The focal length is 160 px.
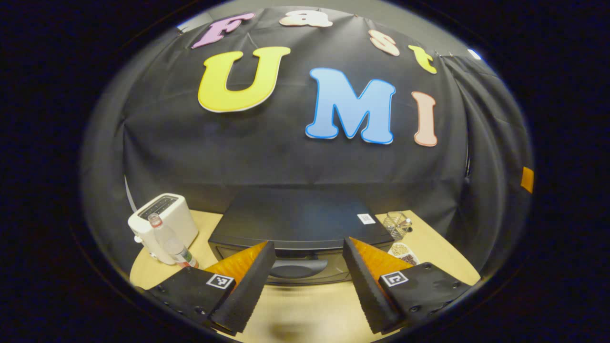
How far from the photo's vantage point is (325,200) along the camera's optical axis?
1.286ft

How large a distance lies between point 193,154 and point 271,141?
12.31 inches

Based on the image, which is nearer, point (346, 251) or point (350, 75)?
point (346, 251)

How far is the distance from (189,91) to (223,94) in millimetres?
175

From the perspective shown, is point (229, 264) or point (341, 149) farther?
point (341, 149)

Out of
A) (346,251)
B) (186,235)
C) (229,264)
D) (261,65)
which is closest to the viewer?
(229,264)

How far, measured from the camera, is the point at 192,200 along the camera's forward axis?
522 millimetres

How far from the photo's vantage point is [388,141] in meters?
0.54

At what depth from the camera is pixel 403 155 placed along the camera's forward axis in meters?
0.56

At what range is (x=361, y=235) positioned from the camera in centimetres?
25.0

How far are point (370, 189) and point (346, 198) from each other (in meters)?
0.24

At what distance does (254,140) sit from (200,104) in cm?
27.4

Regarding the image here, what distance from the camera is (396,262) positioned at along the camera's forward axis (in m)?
0.08

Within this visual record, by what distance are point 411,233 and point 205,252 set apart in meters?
0.77

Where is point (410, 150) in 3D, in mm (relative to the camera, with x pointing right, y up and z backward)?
(476, 116, -561)

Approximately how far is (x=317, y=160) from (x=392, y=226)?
380 millimetres

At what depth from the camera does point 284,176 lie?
53.5 centimetres

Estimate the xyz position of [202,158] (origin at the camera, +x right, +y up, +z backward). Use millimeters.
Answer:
(-379, 61, -470)

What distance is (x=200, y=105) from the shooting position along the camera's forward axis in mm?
407

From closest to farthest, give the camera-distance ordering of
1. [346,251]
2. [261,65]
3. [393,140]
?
[346,251], [261,65], [393,140]

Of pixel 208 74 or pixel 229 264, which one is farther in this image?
pixel 208 74

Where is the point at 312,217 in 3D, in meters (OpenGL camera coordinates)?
(0.016, -0.106, -0.306)

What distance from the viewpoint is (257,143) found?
0.49 m
